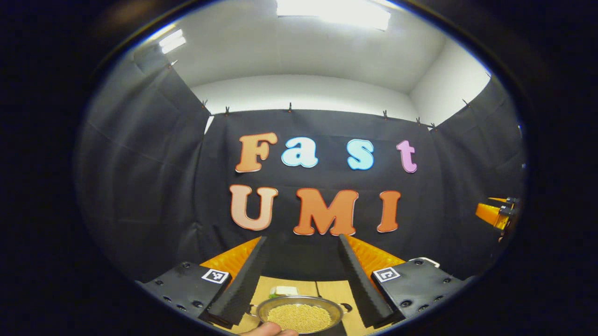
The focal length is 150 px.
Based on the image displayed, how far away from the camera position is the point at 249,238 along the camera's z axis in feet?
2.159
